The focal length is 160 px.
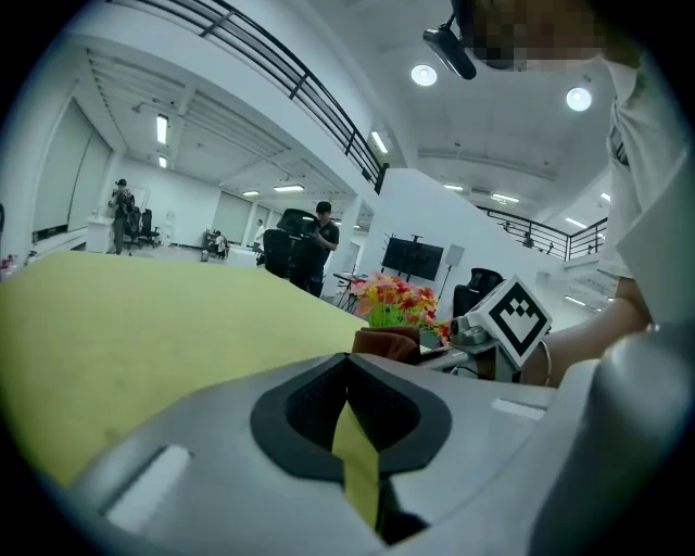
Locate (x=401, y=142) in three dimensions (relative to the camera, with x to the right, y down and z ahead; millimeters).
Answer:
(1855, -4453, 4534)

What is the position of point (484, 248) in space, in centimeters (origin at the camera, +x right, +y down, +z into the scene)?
(298.1, -55.5, 289.9)

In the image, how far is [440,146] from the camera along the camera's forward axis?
187.62 inches

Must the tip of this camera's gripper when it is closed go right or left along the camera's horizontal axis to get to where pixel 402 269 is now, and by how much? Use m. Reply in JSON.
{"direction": "right", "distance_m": 1.165}

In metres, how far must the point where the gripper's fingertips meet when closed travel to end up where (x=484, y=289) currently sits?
1.253

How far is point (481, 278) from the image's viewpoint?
0.950 metres

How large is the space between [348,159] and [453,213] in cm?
258.9

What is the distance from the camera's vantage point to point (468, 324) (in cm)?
16.7

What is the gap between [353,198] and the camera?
11.548ft

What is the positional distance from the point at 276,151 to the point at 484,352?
3.771 meters

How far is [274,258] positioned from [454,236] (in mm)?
3617

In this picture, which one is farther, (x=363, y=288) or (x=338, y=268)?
(x=338, y=268)

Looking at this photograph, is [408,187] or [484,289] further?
[408,187]

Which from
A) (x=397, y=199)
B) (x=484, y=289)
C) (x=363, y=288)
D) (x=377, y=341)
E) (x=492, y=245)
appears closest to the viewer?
(x=377, y=341)

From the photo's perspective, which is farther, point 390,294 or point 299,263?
point 299,263

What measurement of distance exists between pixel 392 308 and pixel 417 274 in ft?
10.635

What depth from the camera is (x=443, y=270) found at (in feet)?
10.262

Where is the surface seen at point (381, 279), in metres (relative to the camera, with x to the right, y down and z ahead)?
(0.056, 0.009, 0.258)

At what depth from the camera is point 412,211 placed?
368.5 cm

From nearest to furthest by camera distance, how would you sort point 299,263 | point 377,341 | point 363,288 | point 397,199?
point 377,341, point 363,288, point 299,263, point 397,199

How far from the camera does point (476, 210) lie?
2.996 m

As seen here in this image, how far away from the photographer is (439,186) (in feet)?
11.252

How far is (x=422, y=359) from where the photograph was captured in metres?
0.178

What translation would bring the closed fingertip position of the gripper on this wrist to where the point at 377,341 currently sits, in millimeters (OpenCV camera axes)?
(28, 26, 73)

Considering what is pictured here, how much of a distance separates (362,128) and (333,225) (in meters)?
3.195

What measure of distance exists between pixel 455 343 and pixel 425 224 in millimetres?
3946
